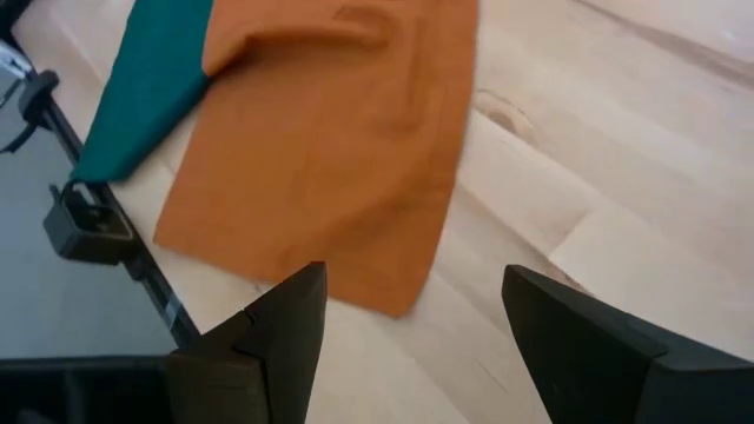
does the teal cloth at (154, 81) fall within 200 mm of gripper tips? no
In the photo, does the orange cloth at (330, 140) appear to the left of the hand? yes
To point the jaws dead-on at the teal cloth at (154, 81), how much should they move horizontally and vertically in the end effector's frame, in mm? left by 216 mm and up by 48 mm
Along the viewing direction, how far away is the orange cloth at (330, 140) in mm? 272 mm
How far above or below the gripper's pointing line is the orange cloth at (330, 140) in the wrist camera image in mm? up by 10 mm
